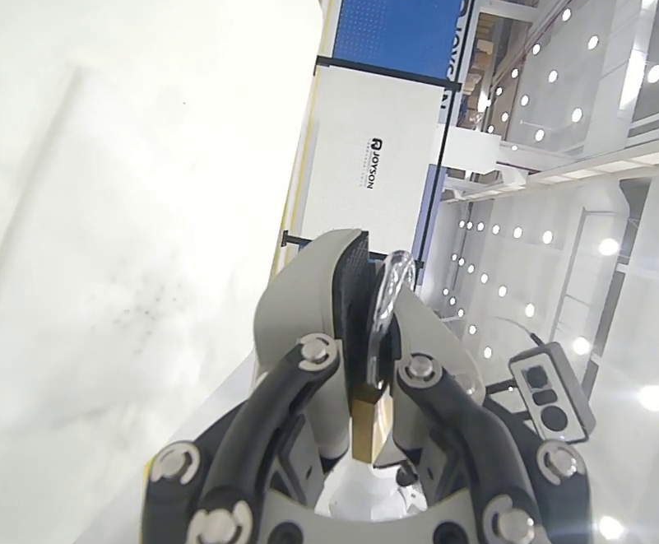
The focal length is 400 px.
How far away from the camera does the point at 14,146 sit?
196mm

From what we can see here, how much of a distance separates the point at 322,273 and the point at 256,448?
0.164 feet

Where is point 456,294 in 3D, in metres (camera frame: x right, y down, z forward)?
(2.393, 0.421, 7.267)

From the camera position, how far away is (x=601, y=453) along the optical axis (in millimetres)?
4269

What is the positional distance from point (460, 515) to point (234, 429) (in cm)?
4.4

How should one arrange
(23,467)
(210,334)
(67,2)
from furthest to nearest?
(210,334) > (23,467) > (67,2)

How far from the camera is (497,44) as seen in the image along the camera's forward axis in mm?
6157

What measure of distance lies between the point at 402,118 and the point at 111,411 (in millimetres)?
2870

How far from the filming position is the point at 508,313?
20.929ft

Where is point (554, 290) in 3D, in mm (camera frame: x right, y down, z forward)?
(3341, 285, 5512)

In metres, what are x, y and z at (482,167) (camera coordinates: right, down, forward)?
(2.222, -1.528, 5.513)

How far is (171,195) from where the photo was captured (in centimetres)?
33.8

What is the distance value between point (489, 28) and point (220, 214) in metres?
7.45

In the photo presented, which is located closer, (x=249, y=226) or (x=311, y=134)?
(x=249, y=226)

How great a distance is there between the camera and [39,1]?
0.18m

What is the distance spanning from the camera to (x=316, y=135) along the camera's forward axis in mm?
2959

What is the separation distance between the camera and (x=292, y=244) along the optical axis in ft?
10.18

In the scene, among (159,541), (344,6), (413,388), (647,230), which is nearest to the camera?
(159,541)

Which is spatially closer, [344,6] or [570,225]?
[344,6]

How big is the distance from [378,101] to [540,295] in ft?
14.68

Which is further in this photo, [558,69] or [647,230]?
[558,69]

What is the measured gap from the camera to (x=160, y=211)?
1.077 feet

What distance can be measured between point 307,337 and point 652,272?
5.31m
